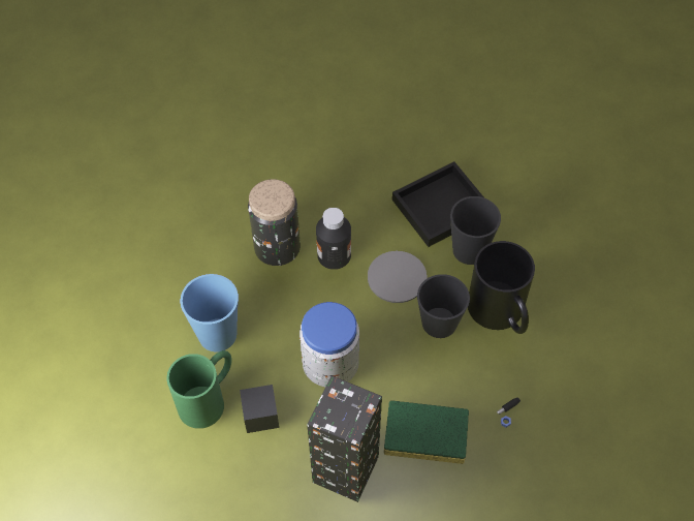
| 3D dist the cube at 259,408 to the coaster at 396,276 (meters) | 0.31 |
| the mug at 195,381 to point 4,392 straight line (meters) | 0.28 |
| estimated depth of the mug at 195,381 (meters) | 1.44 |
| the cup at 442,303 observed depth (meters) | 1.52 |
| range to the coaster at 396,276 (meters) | 1.55 |
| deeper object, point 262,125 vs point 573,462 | point 262,125 |
